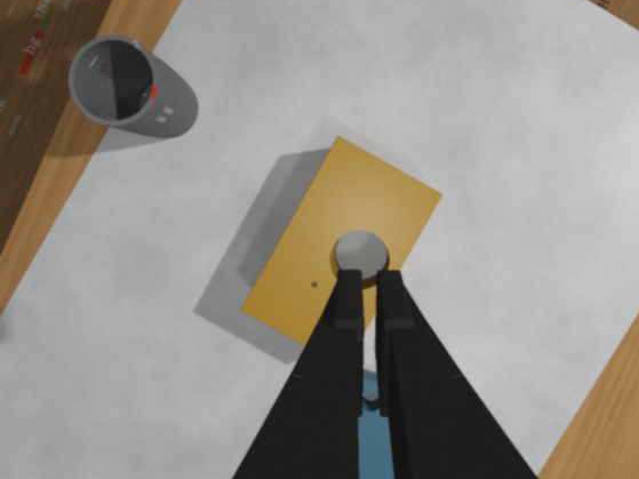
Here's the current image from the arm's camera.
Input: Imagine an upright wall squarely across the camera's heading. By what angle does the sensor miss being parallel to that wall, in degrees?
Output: roughly 83°
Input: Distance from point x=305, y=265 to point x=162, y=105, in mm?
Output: roughly 137 mm
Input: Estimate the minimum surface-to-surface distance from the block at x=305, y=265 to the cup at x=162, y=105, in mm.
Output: roughly 105 mm
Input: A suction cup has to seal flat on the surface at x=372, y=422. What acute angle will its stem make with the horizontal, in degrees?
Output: roughly 90°
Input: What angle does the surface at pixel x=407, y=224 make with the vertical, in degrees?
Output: roughly 90°
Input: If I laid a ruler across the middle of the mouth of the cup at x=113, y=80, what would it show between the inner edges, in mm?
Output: roughly 49 mm
